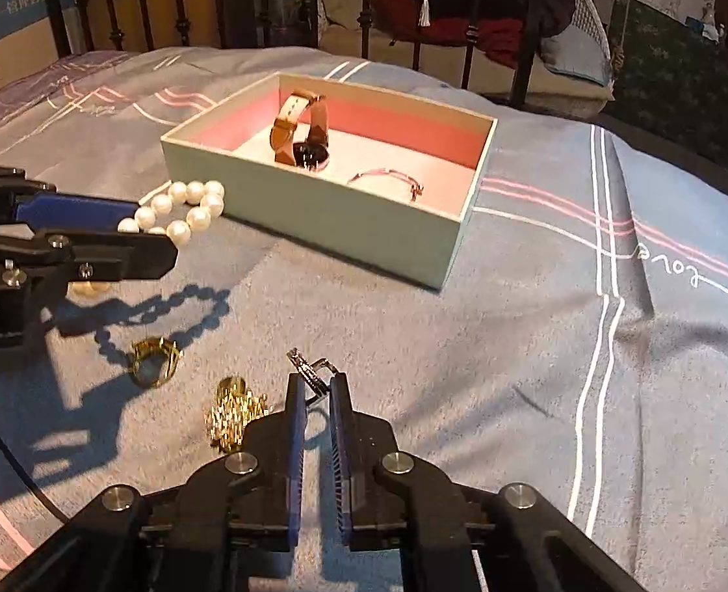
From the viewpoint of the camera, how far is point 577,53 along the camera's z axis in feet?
3.51

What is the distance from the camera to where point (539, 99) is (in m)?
1.15

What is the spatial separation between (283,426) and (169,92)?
42.6 cm

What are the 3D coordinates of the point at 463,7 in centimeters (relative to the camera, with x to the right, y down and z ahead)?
(38.6, -99.9, 111.4)

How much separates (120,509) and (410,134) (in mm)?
321

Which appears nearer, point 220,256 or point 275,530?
point 275,530

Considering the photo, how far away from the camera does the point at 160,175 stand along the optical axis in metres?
0.27

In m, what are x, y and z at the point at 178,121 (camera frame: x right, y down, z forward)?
(-0.178, -0.172, 0.334)

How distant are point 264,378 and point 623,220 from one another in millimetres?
295

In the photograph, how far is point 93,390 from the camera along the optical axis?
15.0 cm

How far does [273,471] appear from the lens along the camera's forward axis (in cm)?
8.0

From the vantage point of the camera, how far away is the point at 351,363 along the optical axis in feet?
0.58

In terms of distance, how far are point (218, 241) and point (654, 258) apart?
0.31m

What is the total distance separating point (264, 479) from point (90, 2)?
4.126ft

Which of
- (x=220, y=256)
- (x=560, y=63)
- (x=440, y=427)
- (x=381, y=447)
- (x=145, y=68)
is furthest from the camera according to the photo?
(x=560, y=63)

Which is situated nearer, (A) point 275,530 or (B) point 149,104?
(A) point 275,530

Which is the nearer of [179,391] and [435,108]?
[179,391]

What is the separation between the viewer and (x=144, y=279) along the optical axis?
0.430 ft

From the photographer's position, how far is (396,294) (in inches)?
8.43

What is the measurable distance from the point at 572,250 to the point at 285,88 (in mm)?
277

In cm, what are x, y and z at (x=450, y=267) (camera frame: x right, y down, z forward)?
(4.5, -1.5, 20.7)

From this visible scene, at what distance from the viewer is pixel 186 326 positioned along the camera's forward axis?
0.18 meters

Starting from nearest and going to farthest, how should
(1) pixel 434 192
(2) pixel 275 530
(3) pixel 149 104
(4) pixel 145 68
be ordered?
(2) pixel 275 530, (1) pixel 434 192, (3) pixel 149 104, (4) pixel 145 68
